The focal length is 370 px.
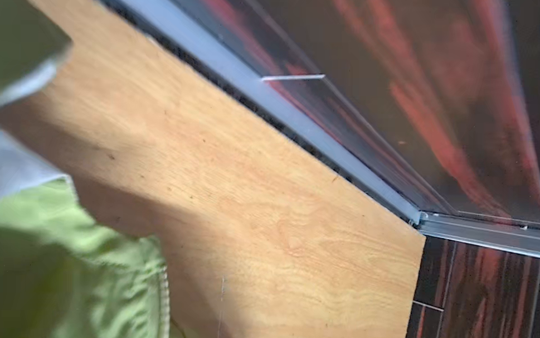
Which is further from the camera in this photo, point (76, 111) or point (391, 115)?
point (391, 115)

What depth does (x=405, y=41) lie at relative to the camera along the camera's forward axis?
0.719 ft

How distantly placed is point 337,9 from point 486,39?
0.07m

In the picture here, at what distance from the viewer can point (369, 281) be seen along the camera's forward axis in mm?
510

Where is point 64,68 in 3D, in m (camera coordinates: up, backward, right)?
(0.046, -0.172, -0.101)

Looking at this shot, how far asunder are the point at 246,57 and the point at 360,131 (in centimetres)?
15.4

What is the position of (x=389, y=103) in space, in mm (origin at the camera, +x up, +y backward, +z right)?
(45, -307, 85)

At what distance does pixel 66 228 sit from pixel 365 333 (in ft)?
1.50

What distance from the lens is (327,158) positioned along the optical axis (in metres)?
0.41

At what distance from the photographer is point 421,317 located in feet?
2.30

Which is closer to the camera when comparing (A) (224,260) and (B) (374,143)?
(A) (224,260)

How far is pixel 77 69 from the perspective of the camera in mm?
177

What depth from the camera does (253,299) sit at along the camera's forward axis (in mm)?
314

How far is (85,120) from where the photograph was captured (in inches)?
7.18

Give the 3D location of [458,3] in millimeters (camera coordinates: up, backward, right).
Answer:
(65, -182, 77)

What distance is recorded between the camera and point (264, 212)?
0.32 meters

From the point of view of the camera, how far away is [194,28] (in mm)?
244

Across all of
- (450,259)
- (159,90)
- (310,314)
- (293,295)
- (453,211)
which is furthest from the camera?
(450,259)

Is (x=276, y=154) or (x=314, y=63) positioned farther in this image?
(x=276, y=154)

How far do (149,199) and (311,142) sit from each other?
0.20m

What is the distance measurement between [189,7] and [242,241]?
0.535ft

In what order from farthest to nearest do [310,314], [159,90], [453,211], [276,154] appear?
[453,211]
[310,314]
[276,154]
[159,90]

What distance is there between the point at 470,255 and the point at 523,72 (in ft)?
1.76
